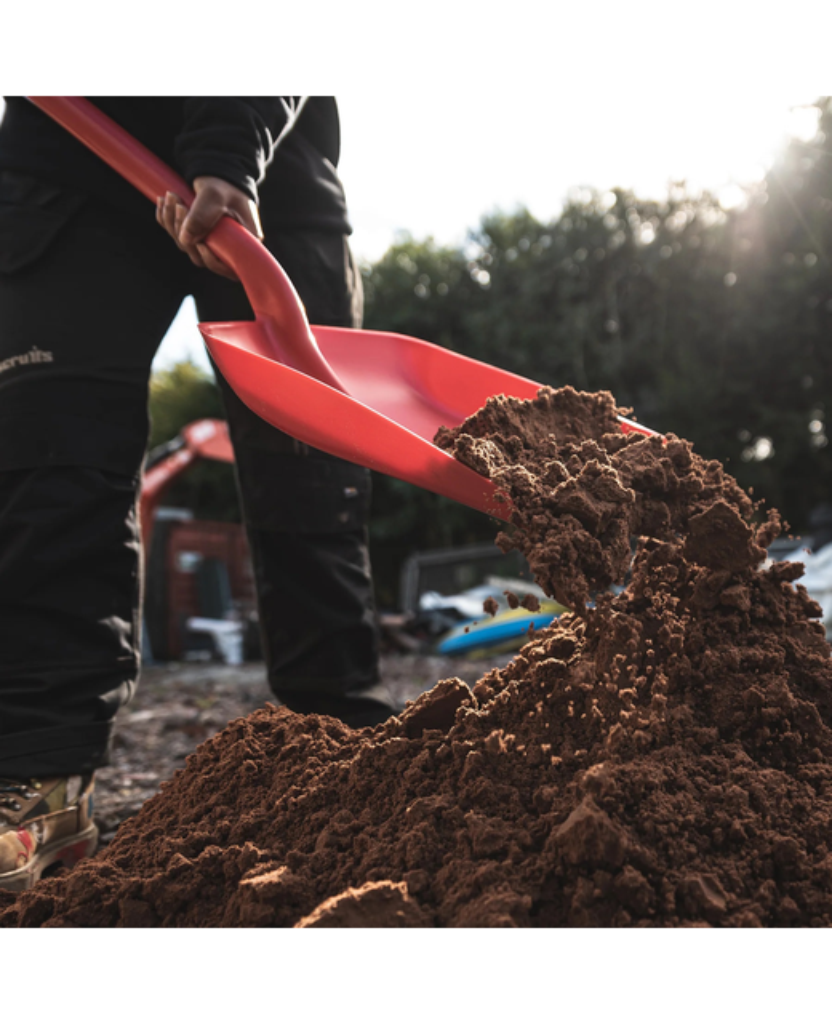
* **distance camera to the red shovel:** 1060 mm
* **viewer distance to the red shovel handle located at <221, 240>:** 1013 mm
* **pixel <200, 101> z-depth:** 1013 mm
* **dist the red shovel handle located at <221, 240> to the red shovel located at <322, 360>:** 157 mm
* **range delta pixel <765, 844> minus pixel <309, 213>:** -434 mm
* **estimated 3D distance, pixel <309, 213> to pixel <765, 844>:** 816 mm
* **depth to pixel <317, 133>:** 1187 mm
